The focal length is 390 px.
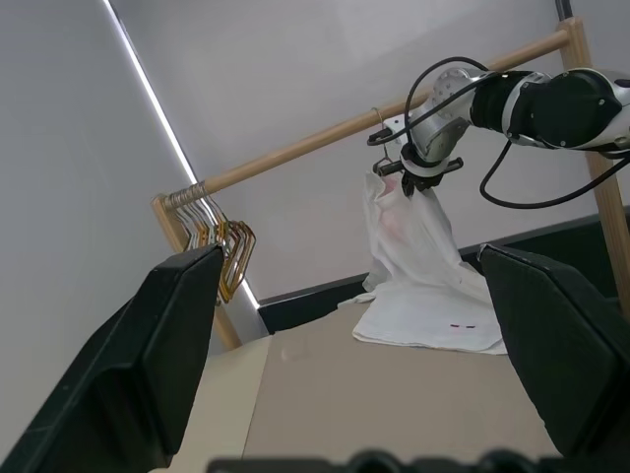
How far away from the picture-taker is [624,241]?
0.616 meters

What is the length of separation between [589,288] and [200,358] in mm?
80

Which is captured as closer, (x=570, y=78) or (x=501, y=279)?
(x=501, y=279)

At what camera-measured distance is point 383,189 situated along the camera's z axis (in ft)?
2.137

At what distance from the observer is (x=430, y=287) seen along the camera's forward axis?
65.7cm

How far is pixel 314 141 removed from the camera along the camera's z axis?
68.8 centimetres

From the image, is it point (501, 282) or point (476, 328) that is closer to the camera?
point (501, 282)

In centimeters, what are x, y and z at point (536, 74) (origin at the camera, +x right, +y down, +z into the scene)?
(20.9, -15.4, 35.8)

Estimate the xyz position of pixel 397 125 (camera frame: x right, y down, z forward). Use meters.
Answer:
(0.120, -0.163, 0.557)

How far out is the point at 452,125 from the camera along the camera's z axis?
45.1 cm

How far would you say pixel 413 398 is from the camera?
1.441 feet

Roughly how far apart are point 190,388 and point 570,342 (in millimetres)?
73

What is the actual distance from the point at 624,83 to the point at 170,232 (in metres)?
0.675

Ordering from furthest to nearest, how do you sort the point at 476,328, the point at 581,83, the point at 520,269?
the point at 476,328, the point at 581,83, the point at 520,269

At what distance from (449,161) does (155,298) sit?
0.527 metres

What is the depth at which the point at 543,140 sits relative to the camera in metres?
0.341

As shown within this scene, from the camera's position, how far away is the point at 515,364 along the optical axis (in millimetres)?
90

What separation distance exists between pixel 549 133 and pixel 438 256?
0.311 m

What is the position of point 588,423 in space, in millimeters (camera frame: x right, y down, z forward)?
(48, 32, 66)

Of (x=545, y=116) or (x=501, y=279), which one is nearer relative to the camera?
(x=501, y=279)

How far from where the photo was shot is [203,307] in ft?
0.282

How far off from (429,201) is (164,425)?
566 mm

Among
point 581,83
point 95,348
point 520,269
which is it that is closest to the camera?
point 95,348
